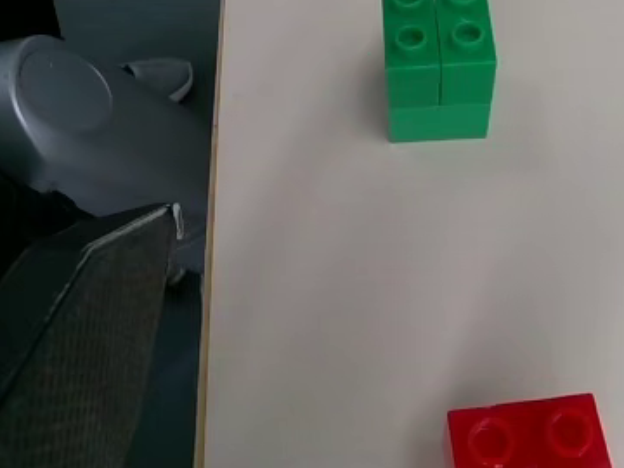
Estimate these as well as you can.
Is the point at (99, 385) at less than 20 centimetres from the camera? Yes
Can you estimate how far the point at (427, 247) is from the point at (366, 449) in centimetres? Roughly is fine. Write numbers in words. Six centimetres
What distance separates the point at (427, 247) from the camera in centimetres? Roughly is fine. Write numbers in words. Twenty centimetres
Distance of the point at (354, 413) from the lens in centimetres? Roughly is fine. Write numbers in words. Eighteen centimetres
i need the depth for the point at (571, 221)
In centimetres, please. Roughly is fine. Write numbers in words. Nineteen centimetres
